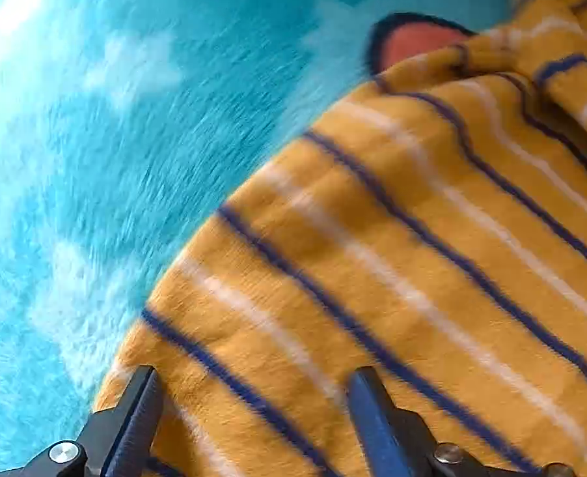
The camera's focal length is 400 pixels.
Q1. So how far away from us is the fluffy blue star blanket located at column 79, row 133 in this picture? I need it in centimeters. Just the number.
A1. 16.0

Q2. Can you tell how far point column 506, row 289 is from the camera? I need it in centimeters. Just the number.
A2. 12.0

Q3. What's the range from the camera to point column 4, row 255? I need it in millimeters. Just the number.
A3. 140

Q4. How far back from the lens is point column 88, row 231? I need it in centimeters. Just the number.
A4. 14.3

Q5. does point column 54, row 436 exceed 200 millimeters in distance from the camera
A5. No.

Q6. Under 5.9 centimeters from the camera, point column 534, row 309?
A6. No.

